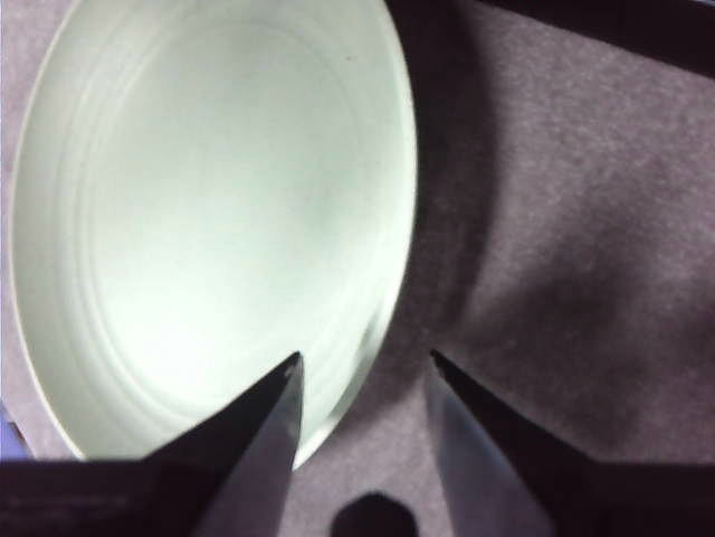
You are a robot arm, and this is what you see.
<question>Estimate depth: pixel (86, 440).</question>
<answer>0.199 metres</answer>
<question>Straight-line distance, pixel (402, 24) to pixel (464, 219)?</question>
<answer>0.064 metres</answer>
<question>Estimate the camera's range to pixel (298, 486).</question>
<answer>0.170 metres</answer>
<question>Give the depth of pixel (136, 379) relative to the camera.</question>
<answer>0.216 metres</answer>
